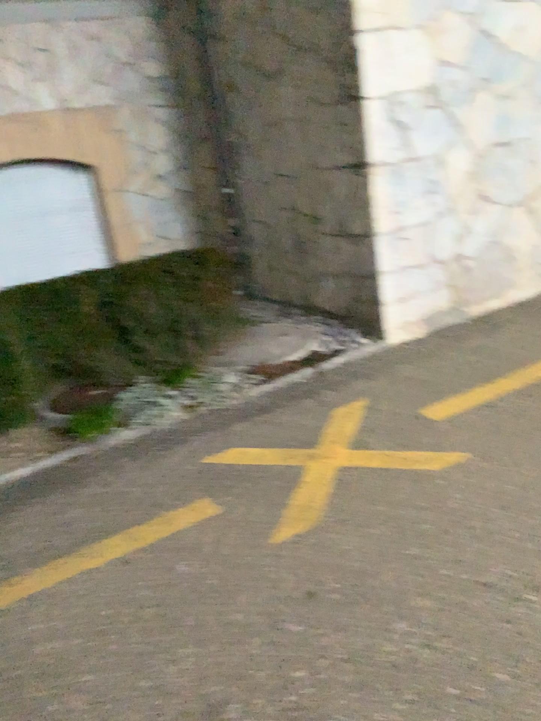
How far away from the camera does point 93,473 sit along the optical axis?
3053mm

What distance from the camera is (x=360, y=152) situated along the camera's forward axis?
3.80 metres

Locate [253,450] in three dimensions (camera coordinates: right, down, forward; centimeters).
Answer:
(-7, 46, 278)

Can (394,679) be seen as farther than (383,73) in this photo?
No

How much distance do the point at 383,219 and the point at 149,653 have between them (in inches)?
118

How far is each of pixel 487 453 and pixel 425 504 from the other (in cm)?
51

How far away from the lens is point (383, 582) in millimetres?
2018

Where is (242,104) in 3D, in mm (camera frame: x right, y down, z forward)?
(-204, -1882, 4523)

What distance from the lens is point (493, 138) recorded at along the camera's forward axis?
12.9ft

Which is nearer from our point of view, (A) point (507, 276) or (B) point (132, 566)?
(B) point (132, 566)

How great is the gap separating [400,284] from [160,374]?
1720mm

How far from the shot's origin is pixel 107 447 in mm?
3234

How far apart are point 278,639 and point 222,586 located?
0.34 m

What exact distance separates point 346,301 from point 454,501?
214 cm

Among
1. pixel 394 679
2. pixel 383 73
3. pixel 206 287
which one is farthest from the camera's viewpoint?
pixel 206 287

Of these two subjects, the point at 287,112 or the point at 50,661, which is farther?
the point at 287,112

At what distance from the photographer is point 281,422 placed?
3273 mm

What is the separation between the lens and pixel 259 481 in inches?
108

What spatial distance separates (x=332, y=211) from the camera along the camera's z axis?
402cm

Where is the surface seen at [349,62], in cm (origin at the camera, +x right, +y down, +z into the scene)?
(52, -188, 387)

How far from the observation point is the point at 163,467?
9.85 feet

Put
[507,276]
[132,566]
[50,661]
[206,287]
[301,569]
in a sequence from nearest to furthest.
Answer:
[50,661] < [301,569] < [132,566] < [507,276] < [206,287]

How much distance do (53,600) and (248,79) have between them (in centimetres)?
366
